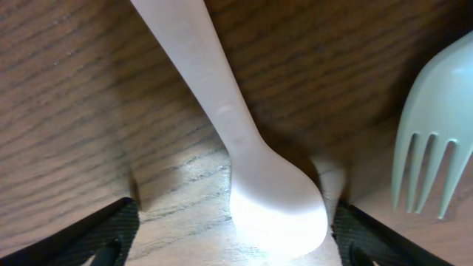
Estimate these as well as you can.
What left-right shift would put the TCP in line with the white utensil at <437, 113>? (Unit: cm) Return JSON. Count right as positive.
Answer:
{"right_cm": 6.2}
